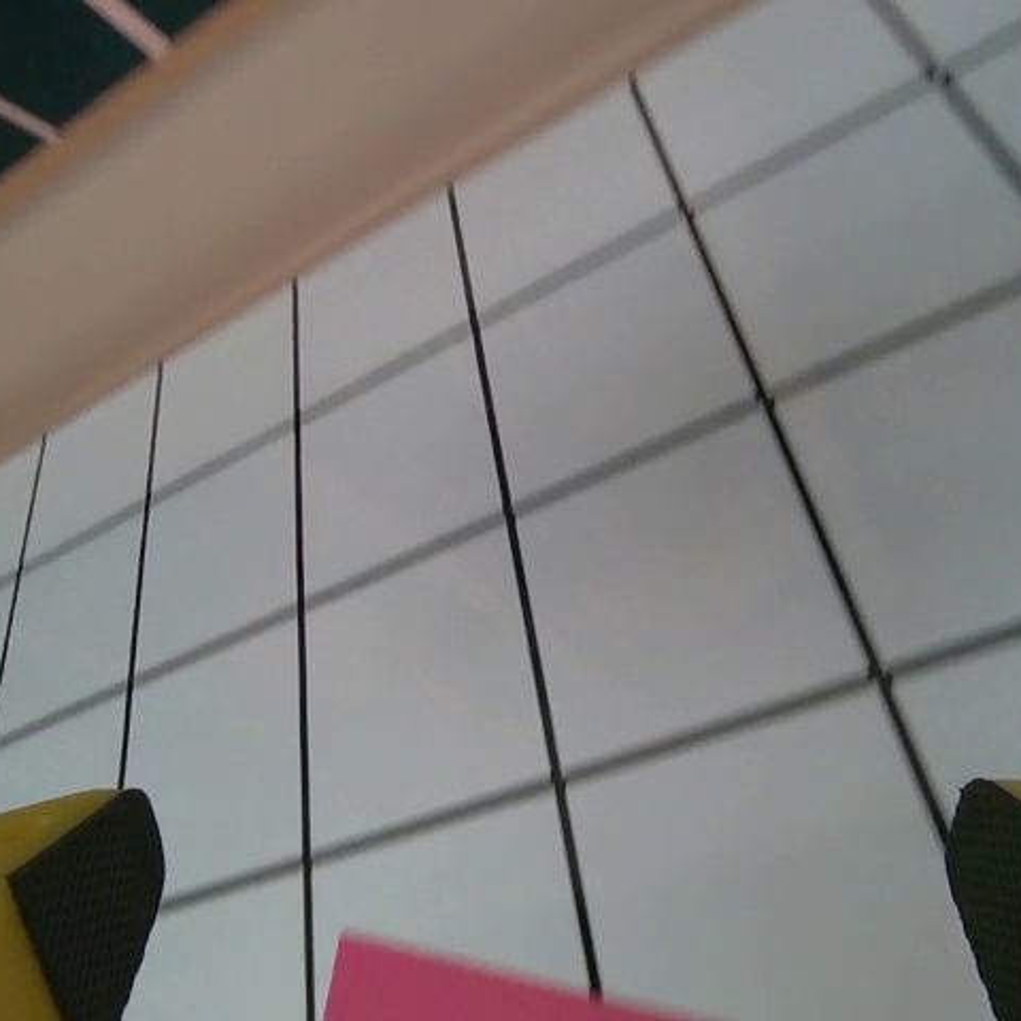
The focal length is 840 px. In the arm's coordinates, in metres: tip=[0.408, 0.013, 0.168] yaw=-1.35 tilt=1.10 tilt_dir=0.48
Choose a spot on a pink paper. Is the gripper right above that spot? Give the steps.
Pink paper: pixel (381, 983)
Going straight down, the gripper lands at: (835, 952)
Gap right in the image ≈ -0.139 m
Gap up in the image ≈ -0.001 m
Image right, in the arm's axes = (cos(yaw), sin(yaw)) = (cos(-1.35), sin(-1.35)) = (0.219, -0.976)
Image up, in the arm's axes = (-sin(yaw), cos(yaw)) = (0.976, 0.219)
Move = gap right × image right + gap up × image up = -0.139 × (0.219, -0.976) + (-0.001) × (0.976, 0.219) = (-0.031, 0.135) m
New position = tip + move = (0.408, 0.013) + (-0.031, 0.135) = (0.377, 0.148) m
Distance to move = √((-0.031)² + 0.135²) = 0.139 m
Lined up (within 0.02 m)? 0.139 ≥ 0.02, so no
